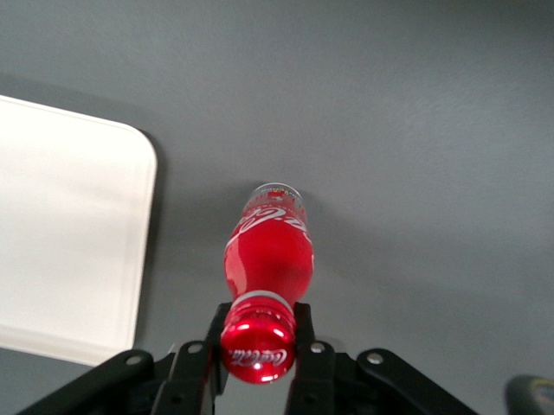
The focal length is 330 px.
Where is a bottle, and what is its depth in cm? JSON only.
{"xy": [268, 263], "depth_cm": 16.0}
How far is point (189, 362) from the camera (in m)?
0.103
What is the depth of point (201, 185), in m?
0.324
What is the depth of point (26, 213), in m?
0.333
